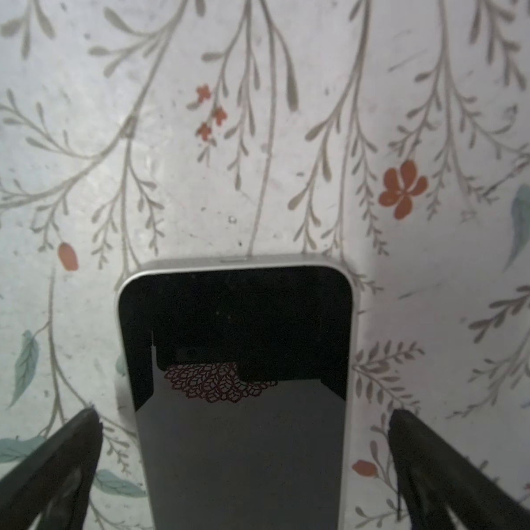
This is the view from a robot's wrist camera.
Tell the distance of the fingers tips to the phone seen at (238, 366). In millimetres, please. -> 18
